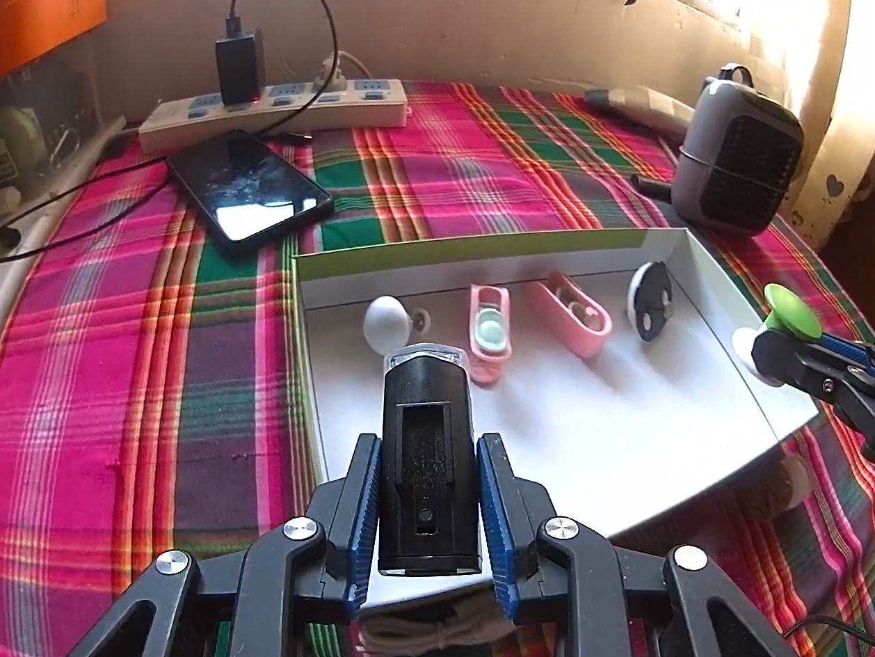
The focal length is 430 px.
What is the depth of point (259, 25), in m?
0.371
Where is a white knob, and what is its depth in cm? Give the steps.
Position in the image: (387, 321)
Opposite edges: (365, 340), (406, 311)
Span in the image = √((406 − 365)² + (340 − 311)²) = 50 px
Actual span ≈ 2.2 cm
Depth = focal length × actual span ÷ span in the image = 430 × 2.2 ÷ 50 = 18.9 cm
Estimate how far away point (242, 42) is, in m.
0.279
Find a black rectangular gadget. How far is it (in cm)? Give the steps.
Position in the image: (426, 463)
Opposite edges: (382, 460), (475, 460)
Span in the image = 475 − 382 = 93 px
Actual span ≈ 2.4 cm
Depth = focal length × actual span ÷ span in the image = 430 × 2.4 ÷ 93 = 11.1 cm
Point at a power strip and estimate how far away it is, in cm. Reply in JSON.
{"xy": [276, 108], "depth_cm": 31.9}
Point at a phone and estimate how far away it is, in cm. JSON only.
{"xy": [252, 192], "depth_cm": 25.7}
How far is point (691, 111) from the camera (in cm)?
40.4
